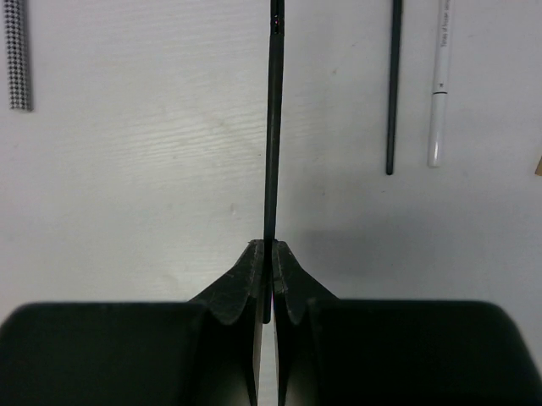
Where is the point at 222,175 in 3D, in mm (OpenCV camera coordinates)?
(-27, -15, 197)

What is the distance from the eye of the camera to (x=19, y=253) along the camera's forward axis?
0.21 meters

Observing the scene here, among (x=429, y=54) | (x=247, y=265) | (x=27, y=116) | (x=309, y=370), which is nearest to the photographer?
(x=309, y=370)

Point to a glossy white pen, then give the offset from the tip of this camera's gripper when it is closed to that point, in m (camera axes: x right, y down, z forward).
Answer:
[438, 85], offset (0.093, -0.085, 0.032)

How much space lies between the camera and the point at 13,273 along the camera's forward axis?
0.21m

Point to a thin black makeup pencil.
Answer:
(272, 127)

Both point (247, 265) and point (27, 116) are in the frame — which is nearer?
point (247, 265)

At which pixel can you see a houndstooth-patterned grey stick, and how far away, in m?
(17,56), 0.200 m

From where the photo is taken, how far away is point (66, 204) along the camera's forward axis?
0.21 metres

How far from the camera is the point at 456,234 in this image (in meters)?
0.19

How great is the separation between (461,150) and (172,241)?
17.5 cm

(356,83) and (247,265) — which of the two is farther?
(356,83)

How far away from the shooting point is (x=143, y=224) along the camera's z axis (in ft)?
0.67

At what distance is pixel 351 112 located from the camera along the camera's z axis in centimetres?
18.7

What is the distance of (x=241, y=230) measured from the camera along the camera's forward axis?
7.84 inches

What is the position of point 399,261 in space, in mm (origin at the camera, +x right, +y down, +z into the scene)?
(76, 35, 192)

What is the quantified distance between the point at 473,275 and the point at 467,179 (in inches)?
2.17

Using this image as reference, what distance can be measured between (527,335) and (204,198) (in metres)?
0.20

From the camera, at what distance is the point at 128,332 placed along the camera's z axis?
0.03 m

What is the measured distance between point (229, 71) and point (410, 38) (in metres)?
0.10
